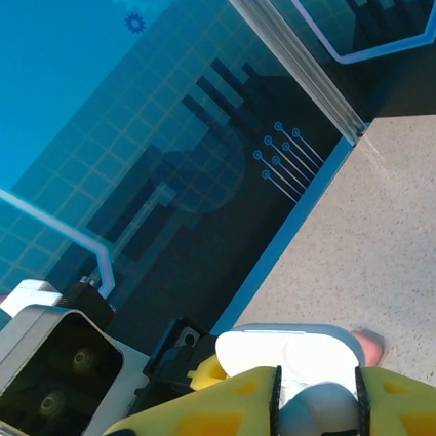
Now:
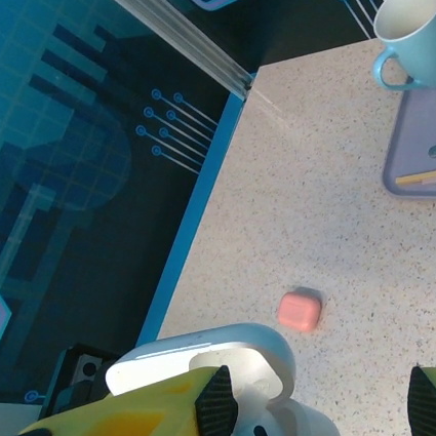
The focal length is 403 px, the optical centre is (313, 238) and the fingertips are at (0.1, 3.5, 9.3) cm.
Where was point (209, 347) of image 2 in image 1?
[303, 335]
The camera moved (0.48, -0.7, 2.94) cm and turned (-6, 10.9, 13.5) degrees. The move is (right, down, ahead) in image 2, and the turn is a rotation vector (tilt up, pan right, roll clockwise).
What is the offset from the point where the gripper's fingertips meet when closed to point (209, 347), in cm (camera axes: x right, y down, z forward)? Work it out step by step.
Same point in image 1: (303, 335)
Lens distortion: small
Without the rotation = (303, 335) rotated by (6, -10.9, -13.5) degrees = (245, 302)
Parallax in y = 302 - 347 = -45 px
Pixels from centre = 302 - 238 = 64 px
Depth = (focal length * move down - pixels from centre * move ahead) / parallax = (403 * (-0.7) - 64 * 2.94) / (-45) = (-282.1 - 188.16) / (-45) = -470.26 / (-45) = 10.5 cm
Right of the camera = (x - centre x) * depth / focal length = (209 - 313) * 10.5 / 403 = -2.7 cm
Down from the camera = (y - centre y) * depth / focal length = (347 - 238) * 10.5 / 403 = 2.8 cm
From the fingertips = (right, down, depth) - fingertips = (-2.7, 2.8, 10.5) - (0.1, 3.5, 9.3) = (-2.8, -0.7, 1.2) cm
Between the fingers? maybe
